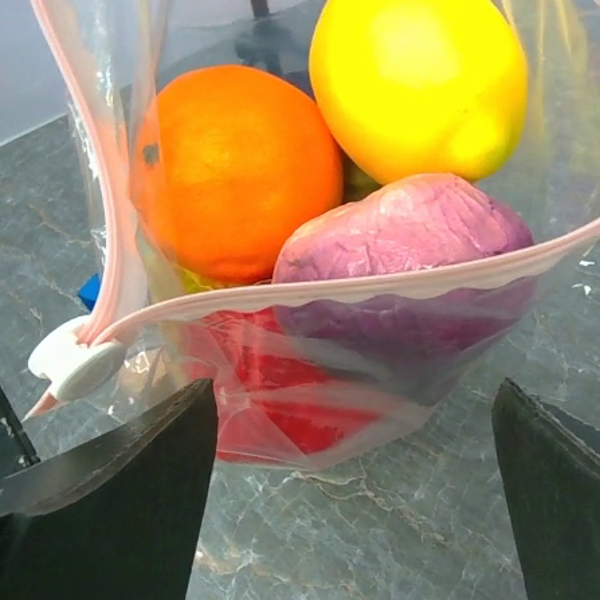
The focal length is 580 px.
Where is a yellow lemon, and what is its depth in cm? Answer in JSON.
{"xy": [416, 61], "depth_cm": 16.2}
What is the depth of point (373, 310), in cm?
12.8
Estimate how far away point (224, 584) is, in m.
0.292
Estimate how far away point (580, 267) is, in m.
0.398
